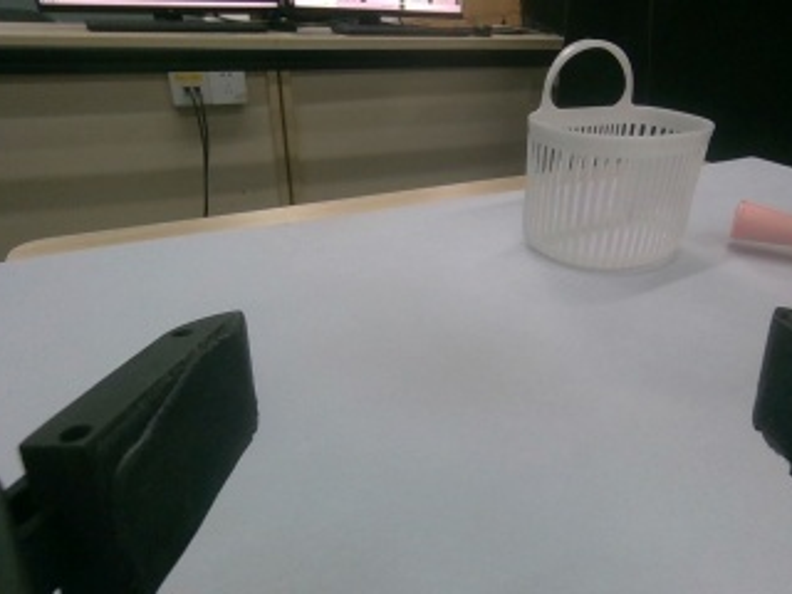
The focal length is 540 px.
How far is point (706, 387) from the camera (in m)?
0.27
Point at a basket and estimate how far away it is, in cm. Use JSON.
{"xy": [615, 154], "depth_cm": 32.9}
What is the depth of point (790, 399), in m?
0.09
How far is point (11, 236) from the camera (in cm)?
123.8
